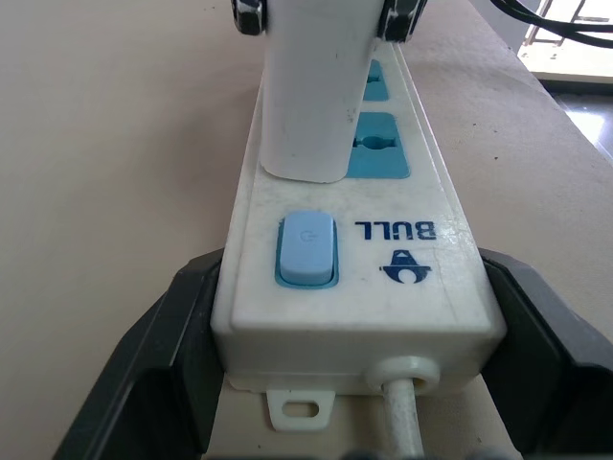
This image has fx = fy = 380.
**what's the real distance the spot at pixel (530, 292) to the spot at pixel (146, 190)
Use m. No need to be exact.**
0.13 meters

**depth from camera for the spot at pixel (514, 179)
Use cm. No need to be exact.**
15 centimeters

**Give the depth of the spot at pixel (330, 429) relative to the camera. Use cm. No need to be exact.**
9 centimeters

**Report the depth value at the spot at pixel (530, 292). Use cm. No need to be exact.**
7 centimeters

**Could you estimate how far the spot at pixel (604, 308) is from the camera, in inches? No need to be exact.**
5 inches

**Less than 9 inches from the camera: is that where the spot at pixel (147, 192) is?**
yep

